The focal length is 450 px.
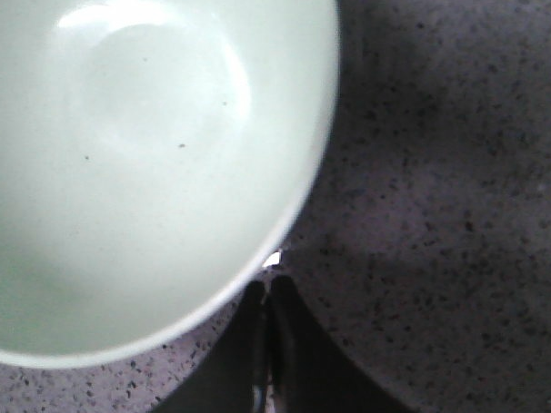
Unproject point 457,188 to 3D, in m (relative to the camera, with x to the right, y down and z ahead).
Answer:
(0.055, -0.006, 0.137)

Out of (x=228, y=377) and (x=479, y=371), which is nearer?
(x=228, y=377)

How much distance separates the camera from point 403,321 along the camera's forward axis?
14.1 cm

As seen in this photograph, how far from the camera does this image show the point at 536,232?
134 mm

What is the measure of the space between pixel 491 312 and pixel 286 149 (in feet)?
0.264

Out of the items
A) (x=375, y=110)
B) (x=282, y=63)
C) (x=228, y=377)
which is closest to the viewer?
(x=228, y=377)

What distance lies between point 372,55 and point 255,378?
10.6cm

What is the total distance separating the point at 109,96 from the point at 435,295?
122mm

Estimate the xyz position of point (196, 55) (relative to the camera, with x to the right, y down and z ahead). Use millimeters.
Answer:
(-26, -49, 144)

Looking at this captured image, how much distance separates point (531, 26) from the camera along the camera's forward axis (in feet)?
0.435

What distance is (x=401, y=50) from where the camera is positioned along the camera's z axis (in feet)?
0.455

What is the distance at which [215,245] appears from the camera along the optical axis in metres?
0.119

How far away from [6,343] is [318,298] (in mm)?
86

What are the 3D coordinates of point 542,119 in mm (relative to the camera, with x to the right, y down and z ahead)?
(78, -26, 133)

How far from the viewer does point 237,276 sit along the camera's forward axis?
90 mm

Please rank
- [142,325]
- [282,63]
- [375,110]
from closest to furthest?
[142,325], [282,63], [375,110]

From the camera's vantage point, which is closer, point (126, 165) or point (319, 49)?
point (319, 49)

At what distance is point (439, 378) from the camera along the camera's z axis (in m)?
0.140

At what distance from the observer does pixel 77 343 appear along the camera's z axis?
9.8cm

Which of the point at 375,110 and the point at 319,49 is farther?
the point at 375,110

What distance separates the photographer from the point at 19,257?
0.124 meters

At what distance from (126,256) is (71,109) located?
2.18 inches
